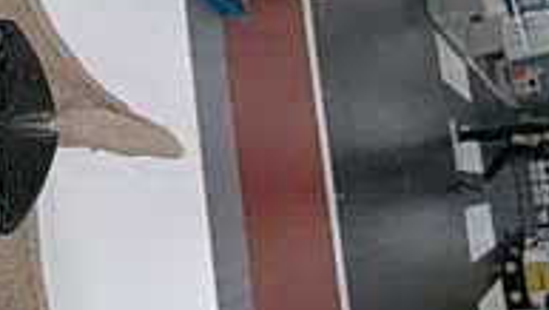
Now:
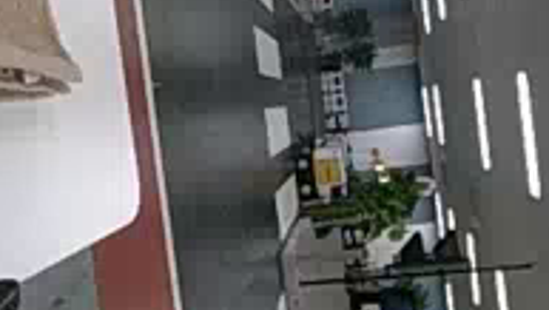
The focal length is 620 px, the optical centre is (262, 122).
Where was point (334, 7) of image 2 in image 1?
[541, 90]
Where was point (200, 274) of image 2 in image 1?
out of view
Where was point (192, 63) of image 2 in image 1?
[379, 162]
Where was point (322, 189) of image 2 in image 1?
[536, 297]
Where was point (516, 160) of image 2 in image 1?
out of view
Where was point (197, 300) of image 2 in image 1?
out of view
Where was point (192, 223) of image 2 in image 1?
out of view
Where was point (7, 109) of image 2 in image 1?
out of view
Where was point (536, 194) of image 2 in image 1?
out of view
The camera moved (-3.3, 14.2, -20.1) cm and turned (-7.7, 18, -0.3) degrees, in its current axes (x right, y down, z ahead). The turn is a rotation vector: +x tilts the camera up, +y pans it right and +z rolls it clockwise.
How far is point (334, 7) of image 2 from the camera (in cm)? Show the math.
In image 1: (541, 90)
Lens distortion: small
Without the rotation = (541, 90) rotated by (7.7, -18, 0.3) degrees = (332, 12)
Parallax in y = 12 - 7 = 5 px, too small to triangulate
Depth by eye: about 1036.7 cm
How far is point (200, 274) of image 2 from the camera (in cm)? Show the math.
In image 1: out of view, so can't triangulate
Depth by eye: about 377.7 cm
